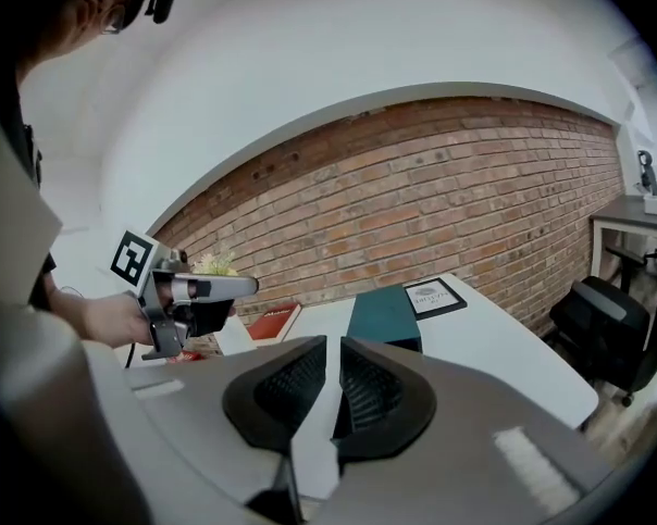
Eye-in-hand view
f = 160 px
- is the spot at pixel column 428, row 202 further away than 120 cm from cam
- Nope
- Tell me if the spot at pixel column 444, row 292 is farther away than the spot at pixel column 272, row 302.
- Nope
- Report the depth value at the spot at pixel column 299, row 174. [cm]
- 60.4 cm
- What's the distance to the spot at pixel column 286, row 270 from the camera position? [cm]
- 71.4 cm
